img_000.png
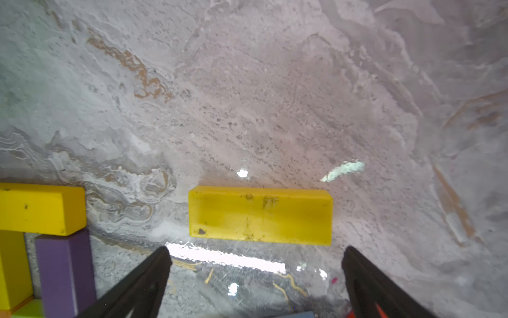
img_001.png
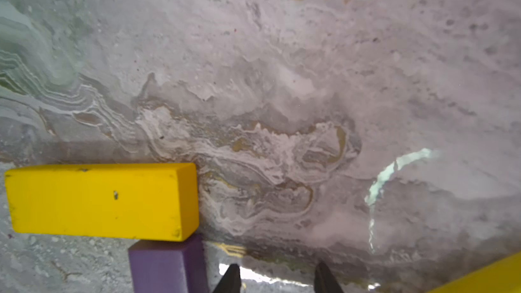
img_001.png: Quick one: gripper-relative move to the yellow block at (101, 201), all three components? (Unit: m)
Go 0.077 metres to the left, 0.029 metres up and 0.013 metres forward.
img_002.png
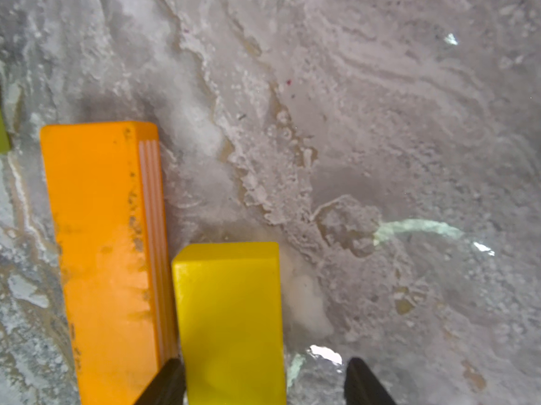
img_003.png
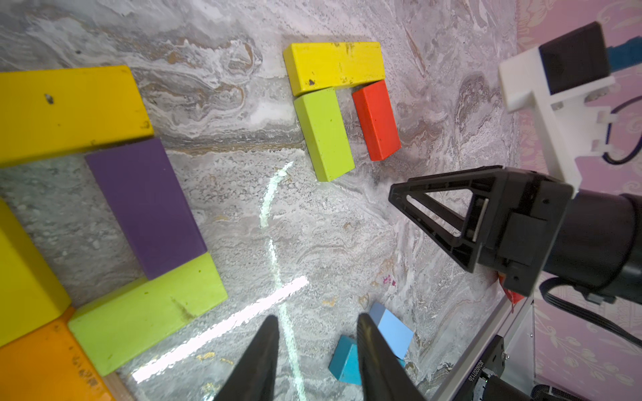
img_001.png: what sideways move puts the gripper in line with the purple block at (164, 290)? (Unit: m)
0.049 metres to the left, more or less.
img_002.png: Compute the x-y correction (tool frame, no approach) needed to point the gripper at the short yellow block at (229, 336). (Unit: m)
Shift 0.010 metres to the left and 0.014 metres up.
